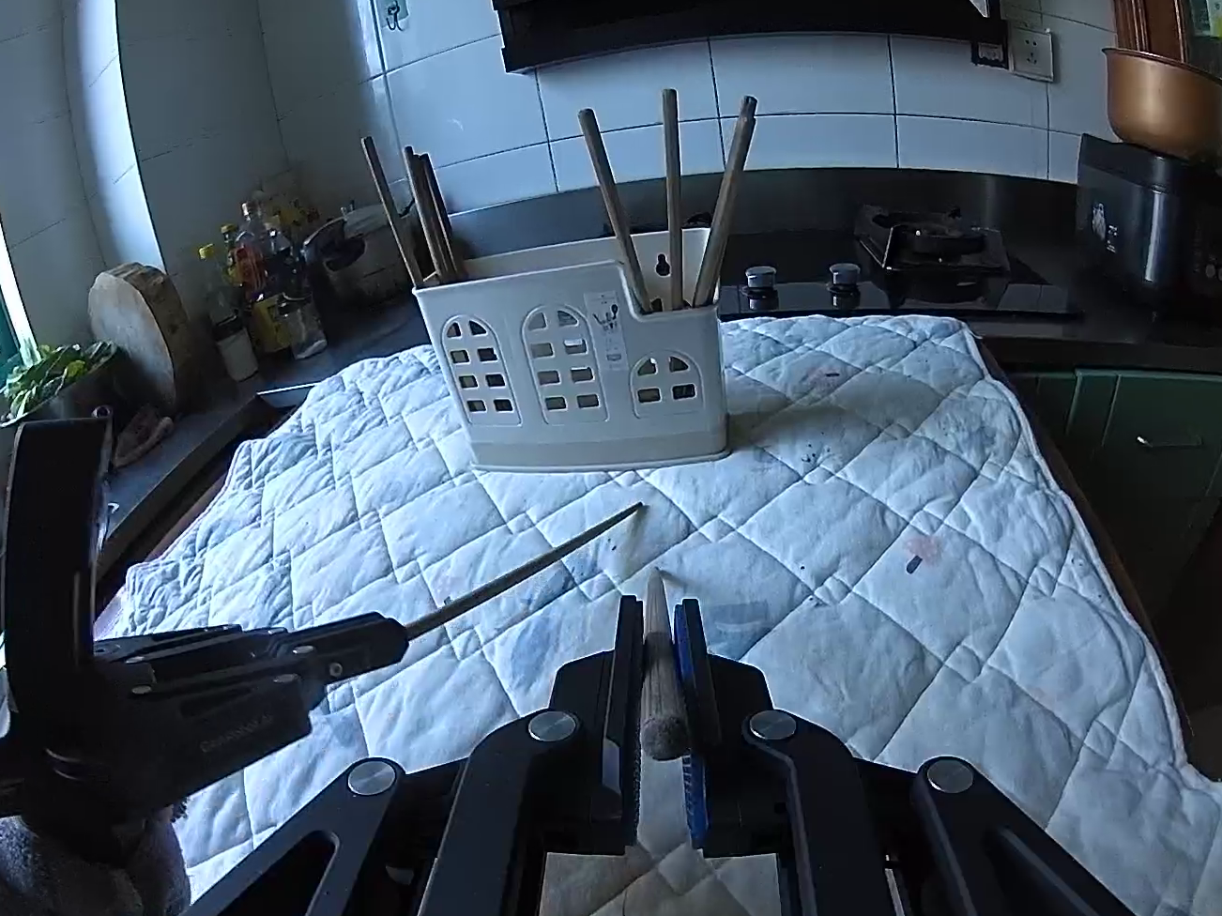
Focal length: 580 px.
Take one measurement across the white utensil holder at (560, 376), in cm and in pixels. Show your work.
Real size ≈ 15.5 cm
Edges: (558, 245), (587, 469)
Size in pixels = √((587 - 558)² + (469 - 245)²) = 226 px
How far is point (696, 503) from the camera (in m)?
0.348
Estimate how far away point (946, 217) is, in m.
0.784
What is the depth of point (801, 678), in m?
0.237
